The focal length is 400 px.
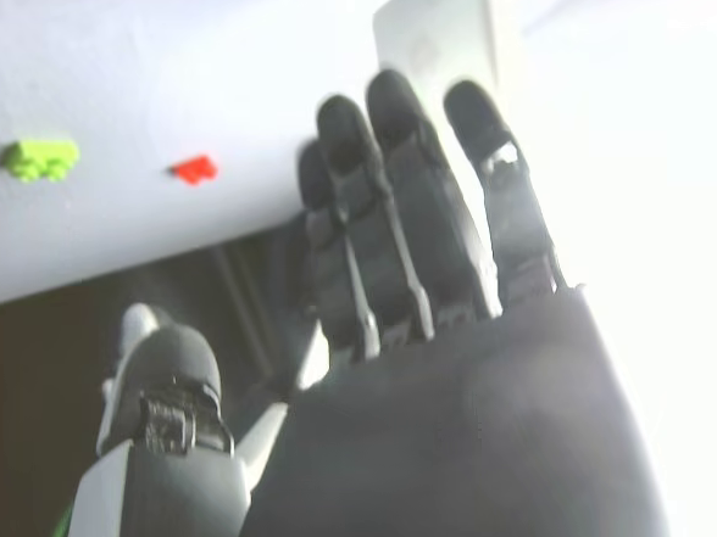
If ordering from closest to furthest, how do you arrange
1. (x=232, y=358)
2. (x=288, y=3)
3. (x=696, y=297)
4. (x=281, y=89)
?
(x=288, y=3), (x=281, y=89), (x=696, y=297), (x=232, y=358)

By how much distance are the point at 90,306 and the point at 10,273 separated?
172 mm

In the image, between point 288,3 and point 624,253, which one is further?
point 624,253

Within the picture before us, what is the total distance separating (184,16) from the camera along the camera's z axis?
0.218m

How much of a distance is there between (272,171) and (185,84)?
23.8cm

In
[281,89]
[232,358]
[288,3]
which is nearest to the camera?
[288,3]

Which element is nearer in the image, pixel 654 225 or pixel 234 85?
pixel 234 85

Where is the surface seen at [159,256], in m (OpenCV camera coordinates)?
(-0.327, -0.019, 0.683)

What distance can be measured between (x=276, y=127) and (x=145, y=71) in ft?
0.511

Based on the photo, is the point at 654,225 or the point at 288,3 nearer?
the point at 288,3

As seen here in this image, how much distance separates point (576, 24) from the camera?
38.6 centimetres

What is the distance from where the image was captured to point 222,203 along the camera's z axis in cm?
55.5

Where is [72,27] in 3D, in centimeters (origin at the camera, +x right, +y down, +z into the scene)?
(-13.3, -11.2, 19.6)

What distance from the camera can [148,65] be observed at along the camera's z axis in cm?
24.3

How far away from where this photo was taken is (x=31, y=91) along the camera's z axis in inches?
8.81

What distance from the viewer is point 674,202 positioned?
1.581 feet

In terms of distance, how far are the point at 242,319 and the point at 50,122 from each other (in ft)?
1.930

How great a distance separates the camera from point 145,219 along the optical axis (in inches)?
19.25

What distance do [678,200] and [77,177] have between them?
638mm

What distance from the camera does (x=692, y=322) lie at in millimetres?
480

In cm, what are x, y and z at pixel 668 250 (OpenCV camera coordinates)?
(39.7, -2.4, 49.1)

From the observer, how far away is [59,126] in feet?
0.858

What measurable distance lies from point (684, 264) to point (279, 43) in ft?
1.732
